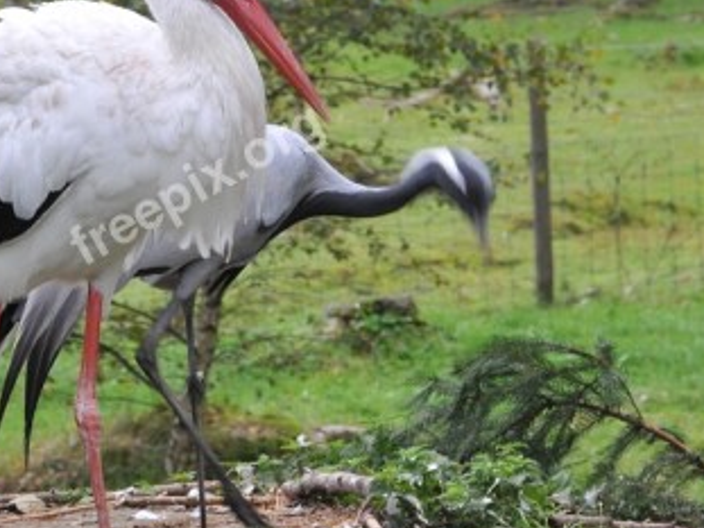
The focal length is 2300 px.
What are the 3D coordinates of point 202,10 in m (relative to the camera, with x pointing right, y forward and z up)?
(-0.40, 6.10, 0.68)

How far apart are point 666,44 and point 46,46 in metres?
18.0

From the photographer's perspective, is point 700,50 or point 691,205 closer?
point 691,205

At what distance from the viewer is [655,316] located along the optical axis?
1331 cm

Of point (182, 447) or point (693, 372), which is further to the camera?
point (693, 372)

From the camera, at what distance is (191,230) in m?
6.30

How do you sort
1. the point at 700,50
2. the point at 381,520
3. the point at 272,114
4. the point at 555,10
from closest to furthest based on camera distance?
the point at 381,520, the point at 272,114, the point at 700,50, the point at 555,10

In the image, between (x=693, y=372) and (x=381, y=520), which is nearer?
(x=381, y=520)

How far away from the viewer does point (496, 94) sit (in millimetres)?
10556

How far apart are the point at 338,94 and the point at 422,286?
184 inches

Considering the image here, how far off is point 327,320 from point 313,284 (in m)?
1.85

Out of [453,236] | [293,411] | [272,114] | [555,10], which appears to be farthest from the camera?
[555,10]

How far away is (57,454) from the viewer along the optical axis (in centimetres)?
1040

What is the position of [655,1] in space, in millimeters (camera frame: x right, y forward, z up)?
(3684, 28081, 3193)

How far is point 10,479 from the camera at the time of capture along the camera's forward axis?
10.3 meters

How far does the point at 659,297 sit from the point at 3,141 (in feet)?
27.4

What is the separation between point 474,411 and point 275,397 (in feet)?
17.5

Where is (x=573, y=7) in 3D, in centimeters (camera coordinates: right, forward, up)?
(272, 2832, 314)

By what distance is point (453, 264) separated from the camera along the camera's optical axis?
14868 mm

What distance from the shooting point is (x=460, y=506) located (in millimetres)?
6486

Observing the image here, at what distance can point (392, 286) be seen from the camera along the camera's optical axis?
14.6 metres

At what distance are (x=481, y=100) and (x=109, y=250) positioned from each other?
4433 mm

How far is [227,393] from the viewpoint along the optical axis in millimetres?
12330
